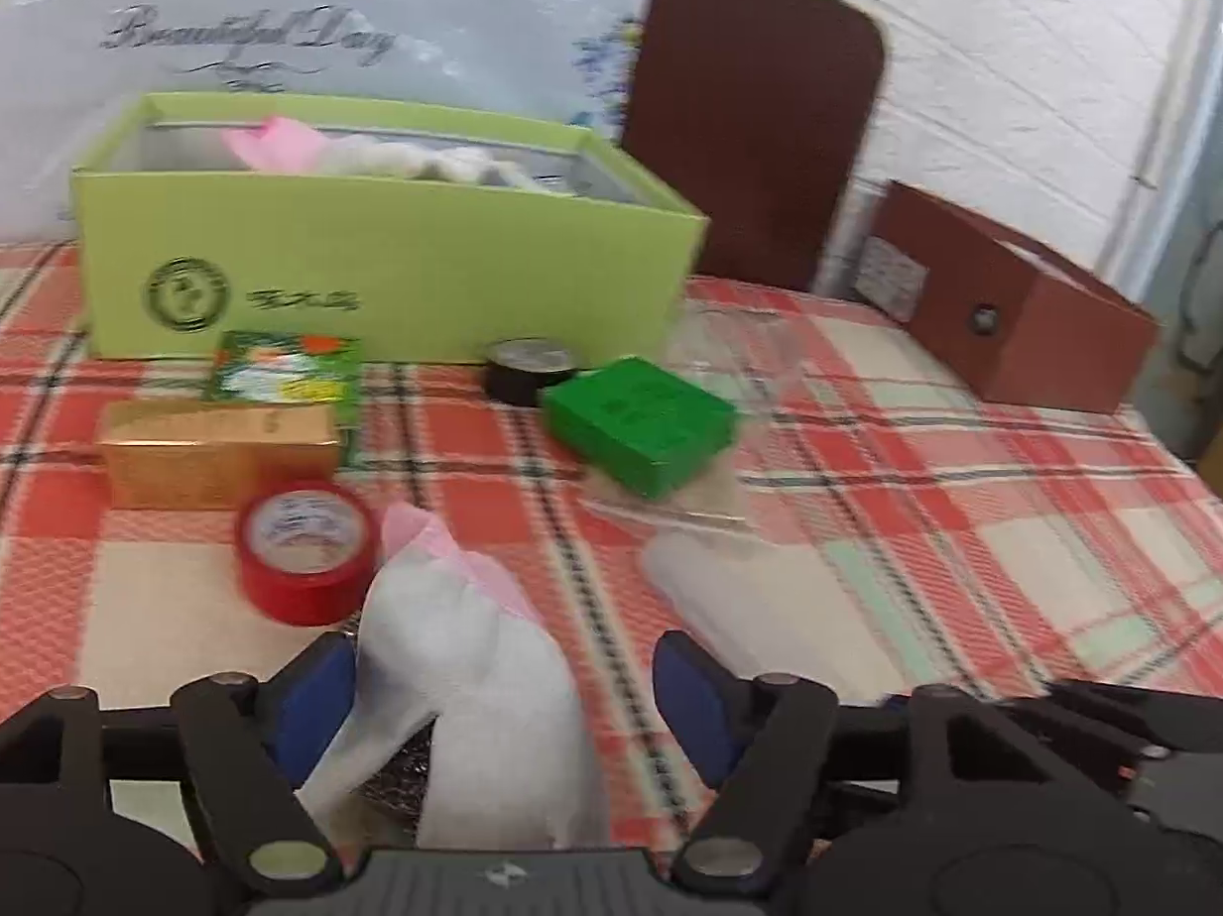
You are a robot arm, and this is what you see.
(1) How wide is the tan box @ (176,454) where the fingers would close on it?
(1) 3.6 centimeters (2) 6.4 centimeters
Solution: 1
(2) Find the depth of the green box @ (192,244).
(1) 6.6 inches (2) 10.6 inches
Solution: 2
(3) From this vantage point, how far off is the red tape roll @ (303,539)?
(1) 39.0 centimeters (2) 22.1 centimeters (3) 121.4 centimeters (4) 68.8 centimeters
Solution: 2
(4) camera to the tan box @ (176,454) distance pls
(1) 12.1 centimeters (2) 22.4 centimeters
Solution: 2
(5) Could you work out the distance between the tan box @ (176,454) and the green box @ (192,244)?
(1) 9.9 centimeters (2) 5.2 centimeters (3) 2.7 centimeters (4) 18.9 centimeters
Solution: 1
